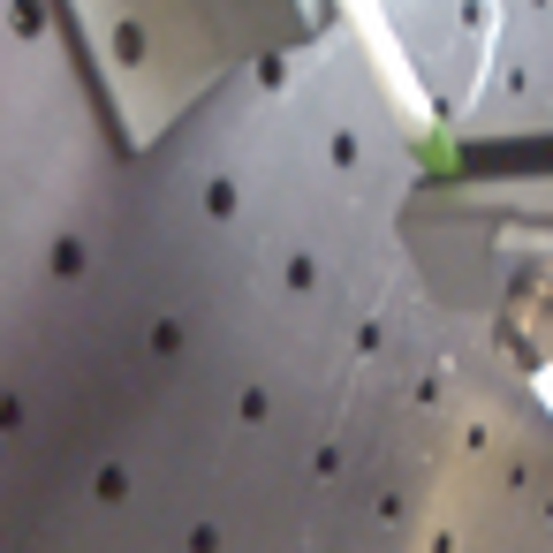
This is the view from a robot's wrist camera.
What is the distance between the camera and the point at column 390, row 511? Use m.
0.210 metres
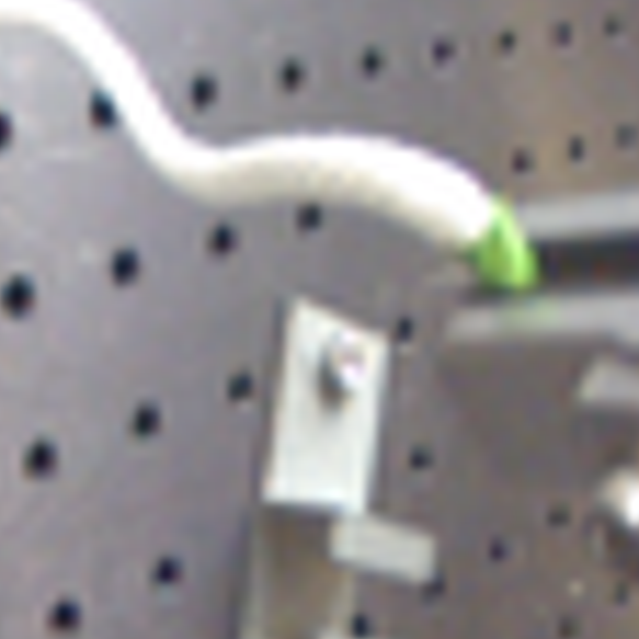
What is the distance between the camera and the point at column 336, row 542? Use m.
0.243 metres
